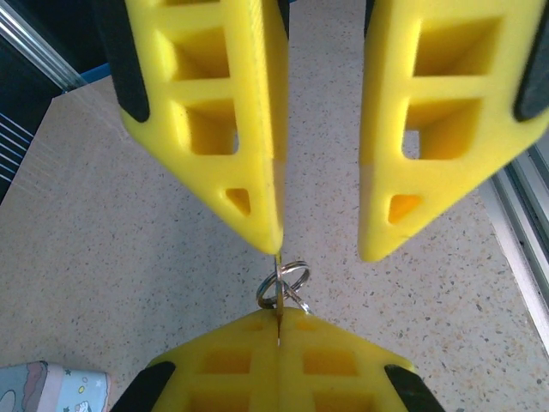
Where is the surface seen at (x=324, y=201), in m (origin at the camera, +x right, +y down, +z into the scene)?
(0.052, -0.004, 0.346)

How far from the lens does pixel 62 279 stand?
42.9 centimetres

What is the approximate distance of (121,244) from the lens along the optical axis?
0.42 metres

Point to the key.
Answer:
(278, 296)

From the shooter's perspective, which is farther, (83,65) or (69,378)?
(83,65)

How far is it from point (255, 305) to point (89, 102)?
0.57 m

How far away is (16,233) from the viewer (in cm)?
51.8

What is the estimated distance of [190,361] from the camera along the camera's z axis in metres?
0.07

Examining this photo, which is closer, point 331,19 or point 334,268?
point 334,268

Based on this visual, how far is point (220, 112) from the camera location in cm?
6.4

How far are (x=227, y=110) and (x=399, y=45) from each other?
0.03m

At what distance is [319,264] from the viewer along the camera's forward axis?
1.028ft

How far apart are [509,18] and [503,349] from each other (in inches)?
10.26

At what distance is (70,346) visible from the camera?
1.213 feet

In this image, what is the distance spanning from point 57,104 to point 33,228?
332mm

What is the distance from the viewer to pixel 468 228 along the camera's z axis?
281 mm

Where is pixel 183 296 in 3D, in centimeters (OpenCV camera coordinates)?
(-9.6, 9.5, 34.9)

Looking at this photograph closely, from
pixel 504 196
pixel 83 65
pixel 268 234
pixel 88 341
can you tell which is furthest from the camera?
pixel 83 65
